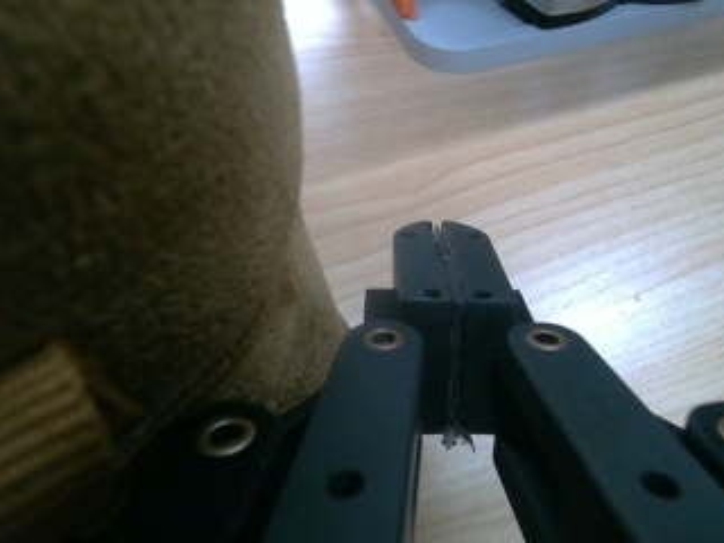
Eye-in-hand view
the spot at (541, 392) range from camera = 6 centimetres
the spot at (593, 157) vs the spot at (521, 462) nearer = The spot at (521, 462)
the spot at (467, 521)–the spot at (541, 392) distance = 8 centimetres
deeper of the spot at (492, 514) and the spot at (385, 351) = The spot at (492, 514)
Euclidean distance the spot at (664, 80) to the spot at (492, 514) = 21 centimetres
point-to-point distance the spot at (593, 157)–the spot at (521, 462) = 16 centimetres
